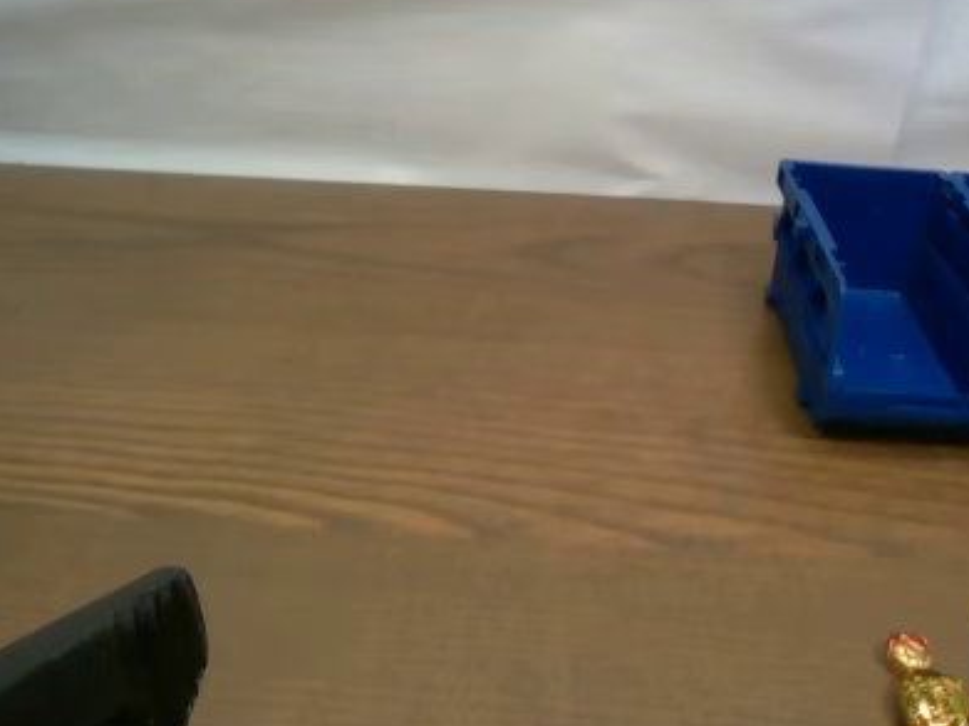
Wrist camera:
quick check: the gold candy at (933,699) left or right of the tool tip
Going by the photo, right.
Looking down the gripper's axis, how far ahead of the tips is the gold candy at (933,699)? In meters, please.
0.117 meters.
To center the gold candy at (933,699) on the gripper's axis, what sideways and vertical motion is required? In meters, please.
Move 0.111 meters to the right and 0.151 meters down.
